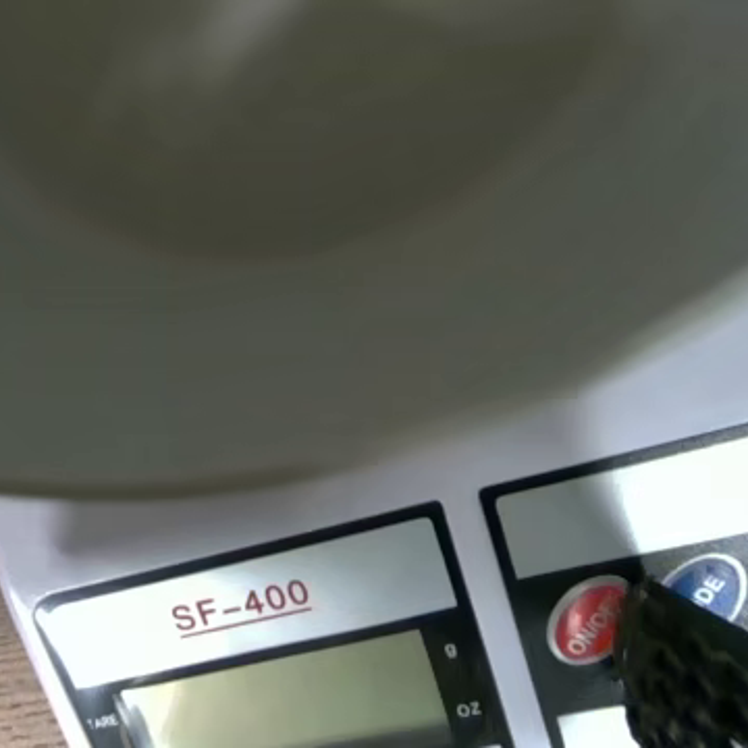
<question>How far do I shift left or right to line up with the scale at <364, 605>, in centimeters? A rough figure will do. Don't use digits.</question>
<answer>right: one centimetre</answer>
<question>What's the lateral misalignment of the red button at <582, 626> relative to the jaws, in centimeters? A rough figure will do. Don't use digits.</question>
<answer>right: four centimetres</answer>
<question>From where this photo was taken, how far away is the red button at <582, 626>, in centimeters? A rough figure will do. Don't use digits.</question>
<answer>ten centimetres</answer>
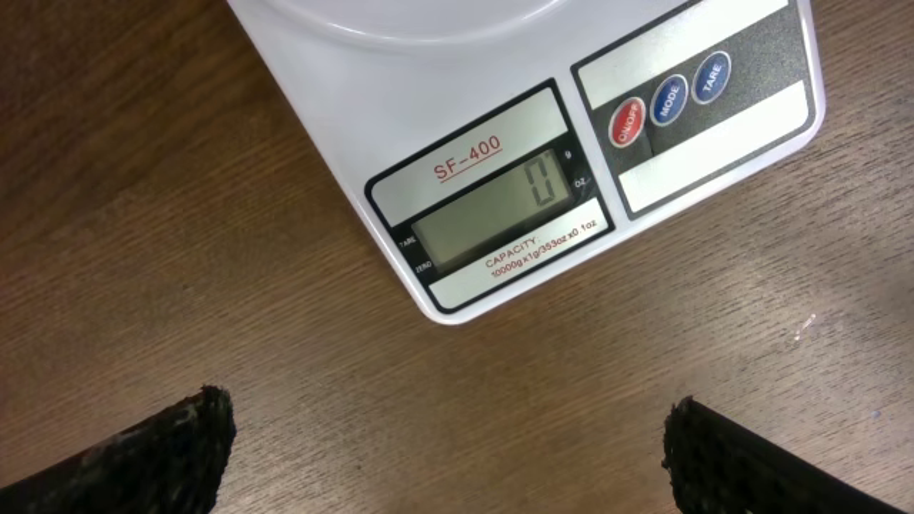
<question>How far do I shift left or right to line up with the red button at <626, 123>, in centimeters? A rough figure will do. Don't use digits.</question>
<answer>right: five centimetres</answer>
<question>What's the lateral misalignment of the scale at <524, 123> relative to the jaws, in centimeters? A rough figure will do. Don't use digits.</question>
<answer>right: two centimetres</answer>
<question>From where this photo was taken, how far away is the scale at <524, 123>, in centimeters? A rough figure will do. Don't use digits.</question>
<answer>fourteen centimetres</answer>
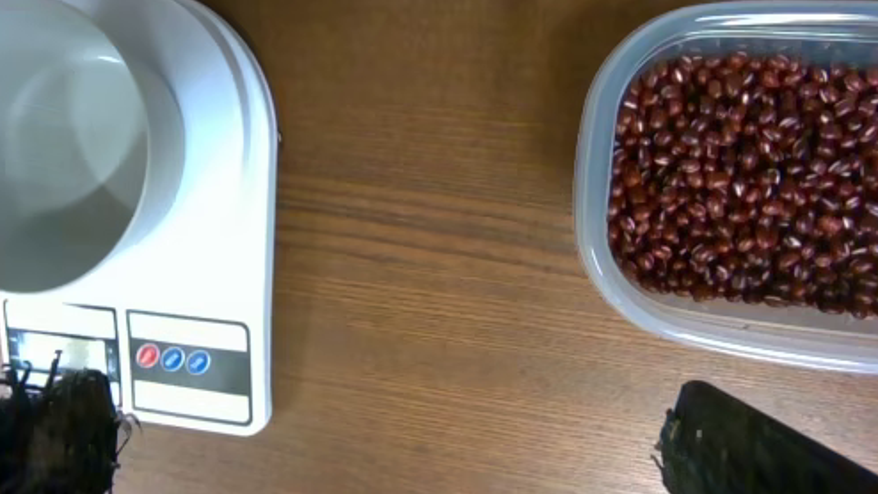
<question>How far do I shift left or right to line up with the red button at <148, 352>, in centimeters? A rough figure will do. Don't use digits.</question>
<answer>left: thirteen centimetres</answer>
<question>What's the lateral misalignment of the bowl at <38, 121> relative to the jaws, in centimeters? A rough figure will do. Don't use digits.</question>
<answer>left: seventeen centimetres</answer>
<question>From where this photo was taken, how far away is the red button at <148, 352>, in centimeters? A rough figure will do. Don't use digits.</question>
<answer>twenty-nine centimetres</answer>
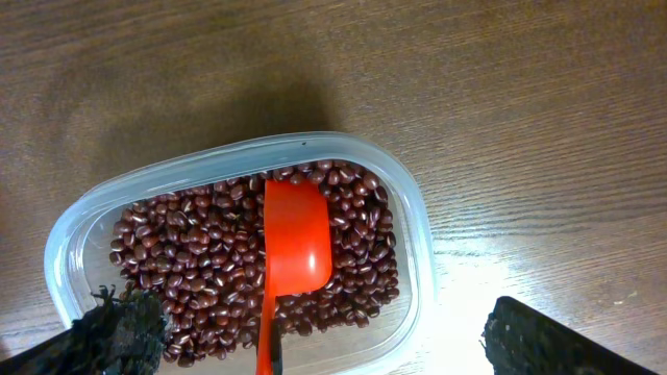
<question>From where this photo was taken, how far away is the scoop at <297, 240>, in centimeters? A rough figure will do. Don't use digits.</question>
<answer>fifteen centimetres</answer>
